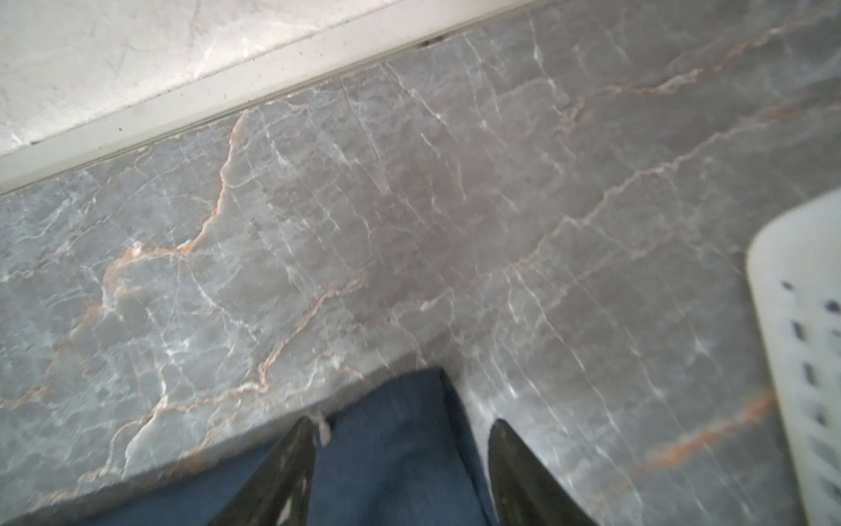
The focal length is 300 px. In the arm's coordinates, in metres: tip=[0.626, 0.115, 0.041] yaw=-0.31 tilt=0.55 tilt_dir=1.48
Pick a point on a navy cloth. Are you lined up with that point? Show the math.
Navy cloth: pixel (398, 464)
Spot straight below the gripper: (409, 406)
Offset right in the image ≈ -0.004 m
Offset up in the image ≈ -0.020 m
Image right, in the arm's axes = (cos(yaw), sin(yaw)) = (cos(-0.31), sin(-0.31)) = (0.952, -0.305)
Image up, in the arm's axes = (-sin(yaw), cos(yaw)) = (0.305, 0.952)
Move = offset right × image right + offset up × image up = -0.004 × (0.952, -0.305) + (-0.020) × (0.305, 0.952) = (-0.010, -0.018) m
Goal = tip + move = (0.626, 0.115) + (-0.010, -0.018) = (0.616, 0.097) m
Length of the move = √((-0.010)² + (-0.018)²) = 0.021 m
Lined up (within 0.02 m)? 0.021 ≥ 0.02, so no
